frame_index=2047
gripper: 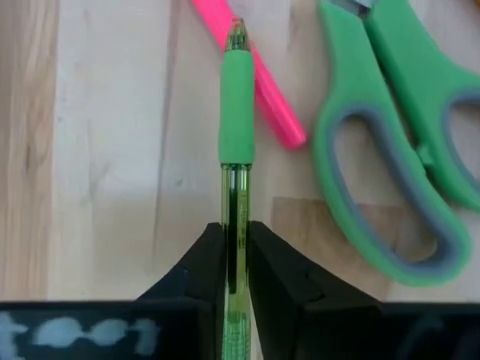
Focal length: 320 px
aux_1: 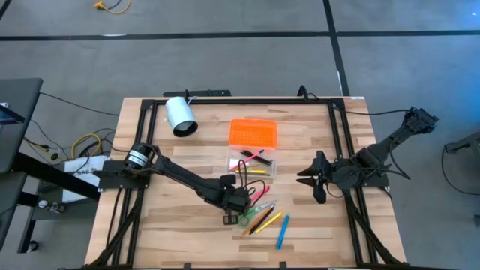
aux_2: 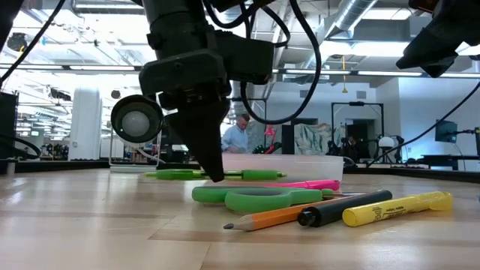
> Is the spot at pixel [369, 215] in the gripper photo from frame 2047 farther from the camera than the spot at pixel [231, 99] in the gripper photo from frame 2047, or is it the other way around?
The spot at pixel [369, 215] in the gripper photo from frame 2047.
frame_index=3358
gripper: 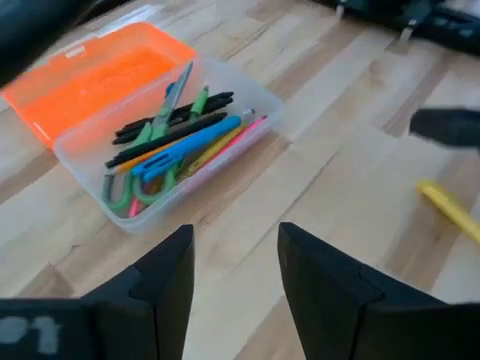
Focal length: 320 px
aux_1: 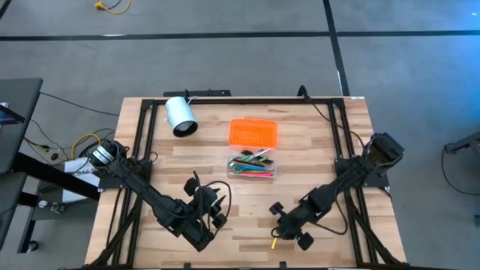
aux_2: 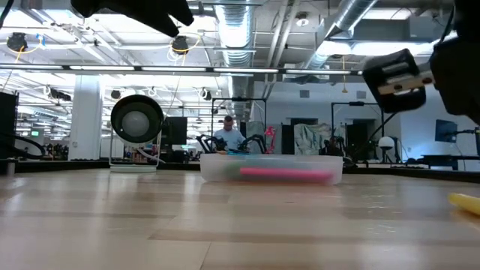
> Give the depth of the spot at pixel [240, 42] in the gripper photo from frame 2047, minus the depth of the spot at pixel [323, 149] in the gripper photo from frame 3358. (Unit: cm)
-26.4 centimetres.
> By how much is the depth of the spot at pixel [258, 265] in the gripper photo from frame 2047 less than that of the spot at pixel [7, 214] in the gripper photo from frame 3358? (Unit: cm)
21.4 centimetres.
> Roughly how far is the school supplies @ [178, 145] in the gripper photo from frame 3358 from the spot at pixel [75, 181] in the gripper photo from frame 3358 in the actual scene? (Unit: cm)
12.0 centimetres.
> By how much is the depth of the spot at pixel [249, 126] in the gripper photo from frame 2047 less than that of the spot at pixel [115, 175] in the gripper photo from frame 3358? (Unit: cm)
22.1 centimetres.
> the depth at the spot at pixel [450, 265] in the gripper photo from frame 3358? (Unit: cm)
29.3 centimetres.
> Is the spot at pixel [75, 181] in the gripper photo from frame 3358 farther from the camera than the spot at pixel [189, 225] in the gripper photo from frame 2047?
Yes.
